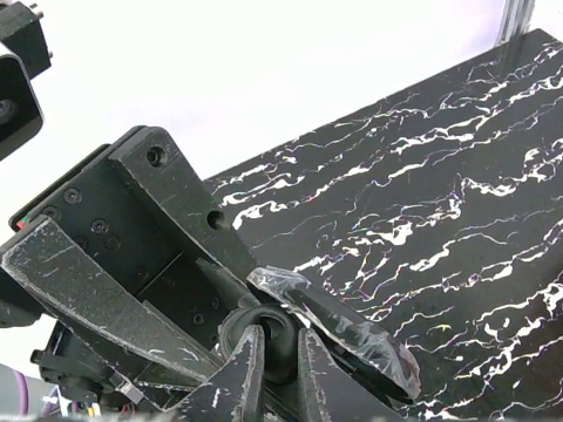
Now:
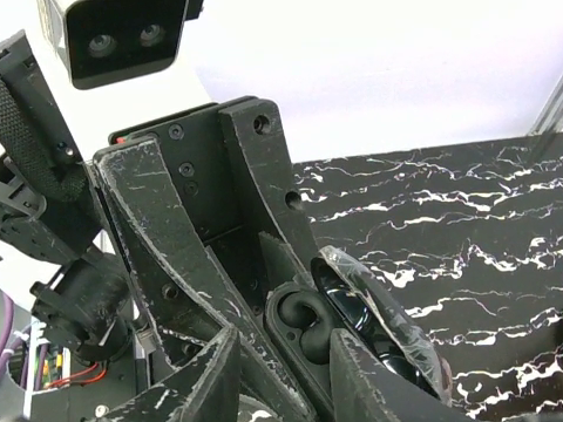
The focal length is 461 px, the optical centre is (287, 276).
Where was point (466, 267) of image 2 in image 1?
[463, 204]
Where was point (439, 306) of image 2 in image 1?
[445, 252]
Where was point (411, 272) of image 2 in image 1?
[408, 226]
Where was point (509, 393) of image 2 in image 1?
[540, 319]
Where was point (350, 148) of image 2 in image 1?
[314, 119]
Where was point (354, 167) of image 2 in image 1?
[324, 137]
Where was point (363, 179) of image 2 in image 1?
[336, 147]
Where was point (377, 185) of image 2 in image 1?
[351, 149]
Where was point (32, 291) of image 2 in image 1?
[32, 360]
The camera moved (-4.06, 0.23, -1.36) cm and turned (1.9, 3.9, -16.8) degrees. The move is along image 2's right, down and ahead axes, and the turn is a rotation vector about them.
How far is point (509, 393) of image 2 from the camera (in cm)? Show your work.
Same point in image 1: (540, 319)
Lens distortion: small
Without the rotation = (540, 319) rotated by (-1.9, -3.9, 16.8) degrees = (478, 398)
Shift in x = 478 - 509 = -31 px
Pixels from centre = 478 - 287 = 191 px
Depth = (focal length * move right - pixels from centre * move ahead) / shift = (461 * (-4.06) - 191 * (-1.36)) / (-31) = (-1871.66 - (-259.76)) / (-31) = -1611.9 / (-31) = 52.0 cm
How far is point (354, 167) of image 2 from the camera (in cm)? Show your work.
Same point in image 1: (324, 137)
Lens distortion: small
Without the rotation = (324, 137) rotated by (-1.9, -3.9, 16.8) degrees = (329, 166)
Shift in x = 329 - 354 = -25 px
Pixels from centre = 329 - 287 = 42 px
Depth = (focal length * move right - pixels from centre * move ahead) / shift = (461 * (-4.06) - 42 * (-1.36)) / (-25) = (-1871.66 - (-57.12)) / (-25) = -1814.54 / (-25) = 72.6 cm
